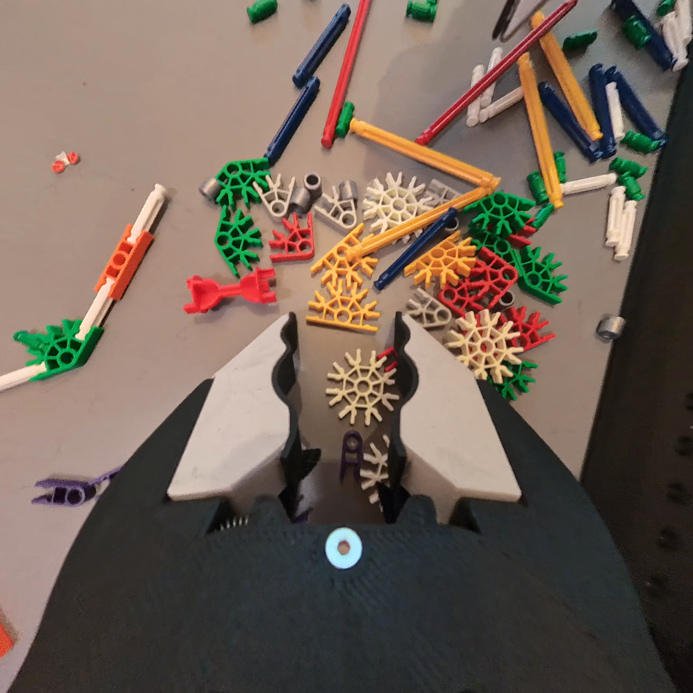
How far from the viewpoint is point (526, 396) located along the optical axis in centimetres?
15.6

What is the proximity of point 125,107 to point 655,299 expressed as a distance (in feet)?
0.989

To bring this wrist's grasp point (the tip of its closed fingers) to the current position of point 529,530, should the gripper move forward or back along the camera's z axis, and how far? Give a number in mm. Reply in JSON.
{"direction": "back", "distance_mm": 97}

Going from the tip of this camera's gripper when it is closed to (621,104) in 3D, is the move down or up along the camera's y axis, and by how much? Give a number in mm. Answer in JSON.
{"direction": "up", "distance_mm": 129}

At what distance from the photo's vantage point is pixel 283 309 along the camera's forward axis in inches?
6.07

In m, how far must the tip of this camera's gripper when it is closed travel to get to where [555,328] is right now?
0.115

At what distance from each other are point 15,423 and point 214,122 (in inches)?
7.32

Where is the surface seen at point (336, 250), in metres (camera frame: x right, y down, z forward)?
(-0.005, -0.051, 0.154)

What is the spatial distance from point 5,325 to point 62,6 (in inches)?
7.14

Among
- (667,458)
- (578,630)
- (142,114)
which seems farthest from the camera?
(142,114)

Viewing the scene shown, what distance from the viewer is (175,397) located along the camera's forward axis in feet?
0.483

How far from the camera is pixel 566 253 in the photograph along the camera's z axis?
0.164 meters

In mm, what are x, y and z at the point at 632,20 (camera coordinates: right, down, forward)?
(170, -194, 173)

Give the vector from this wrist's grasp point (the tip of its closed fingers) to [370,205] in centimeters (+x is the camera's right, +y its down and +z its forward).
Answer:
(1.3, -6.0, 0.3)

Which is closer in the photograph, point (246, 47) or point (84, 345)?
point (84, 345)

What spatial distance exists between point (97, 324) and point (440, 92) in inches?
8.92

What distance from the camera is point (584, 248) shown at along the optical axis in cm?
16.5

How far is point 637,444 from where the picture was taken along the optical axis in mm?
140

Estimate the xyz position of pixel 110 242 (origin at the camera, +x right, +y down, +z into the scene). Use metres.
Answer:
(-0.124, -0.055, 0.153)

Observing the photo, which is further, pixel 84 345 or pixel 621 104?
pixel 621 104

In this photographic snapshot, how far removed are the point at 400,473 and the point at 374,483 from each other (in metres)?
0.078

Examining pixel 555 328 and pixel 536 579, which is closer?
pixel 536 579

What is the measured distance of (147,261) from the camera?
15.3cm

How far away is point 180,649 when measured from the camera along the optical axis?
39 millimetres

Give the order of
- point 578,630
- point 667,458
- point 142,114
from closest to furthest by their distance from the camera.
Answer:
1. point 578,630
2. point 667,458
3. point 142,114

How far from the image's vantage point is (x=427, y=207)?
15.6 centimetres

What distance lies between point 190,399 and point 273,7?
224 mm
